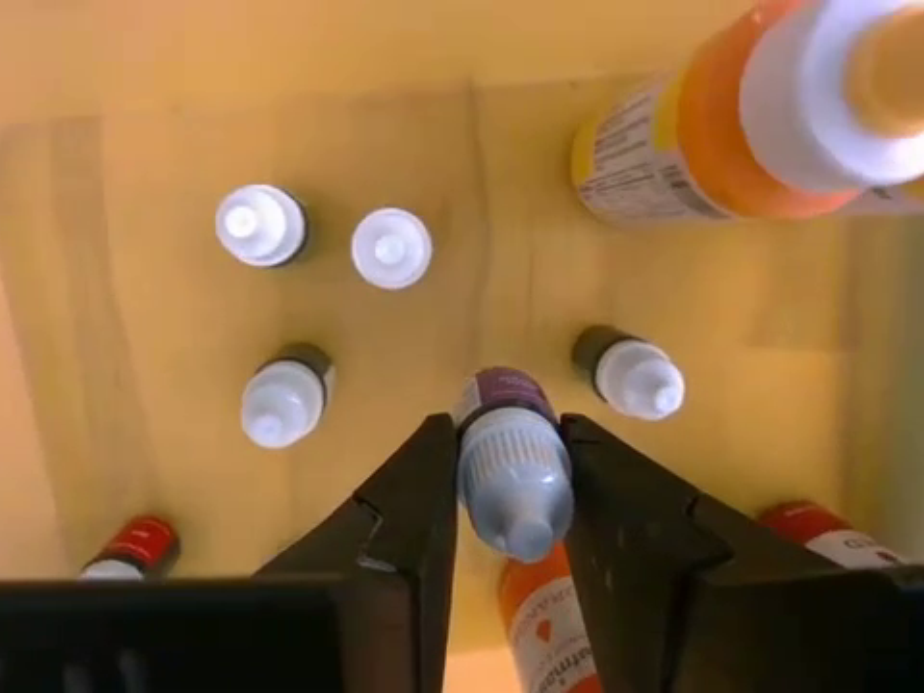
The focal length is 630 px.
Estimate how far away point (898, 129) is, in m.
0.077
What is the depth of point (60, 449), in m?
0.172
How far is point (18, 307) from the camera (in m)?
0.165
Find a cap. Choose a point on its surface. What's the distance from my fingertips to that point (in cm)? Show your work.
Where the fingertips would meet: pixel (518, 448), depth ~ 10.9 cm
Cap: pixel (466, 447), depth ~ 9.5 cm
Forward = object depth - fingertip depth = 9.5 - 10.9 = -1.4 cm
Right of the fingertips ~ -0.9 cm
Down from the fingertips ~ -0.3 cm
Distance = sqrt(forward**2 + right**2 + down**2) = sqrt((-1.4)**2 + (-0.9)**2 + (-0.3)**2) = 1.7 cm
